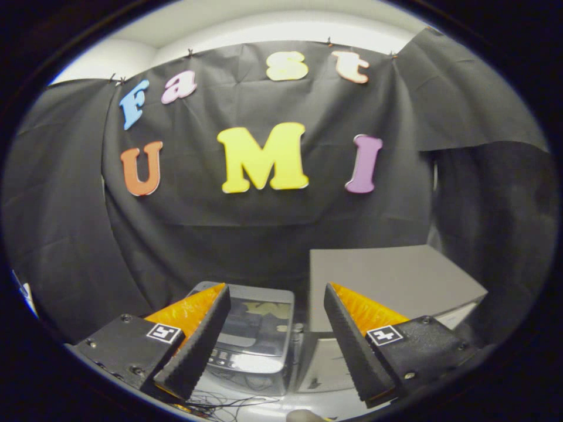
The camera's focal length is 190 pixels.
From the lens, the spot at 130,146 is about 72.3 cm away.
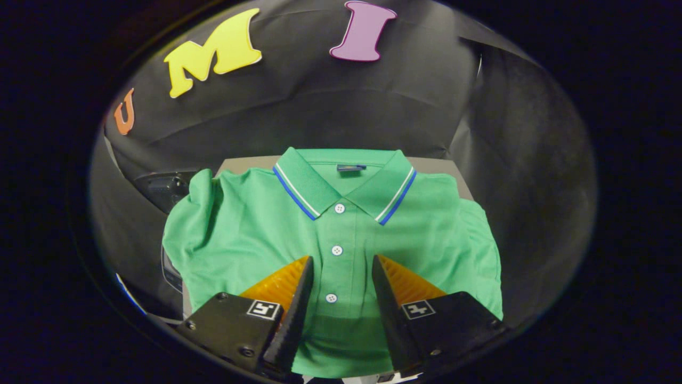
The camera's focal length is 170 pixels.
From the lens, the spot at 425,292 is about 7.6 cm away.
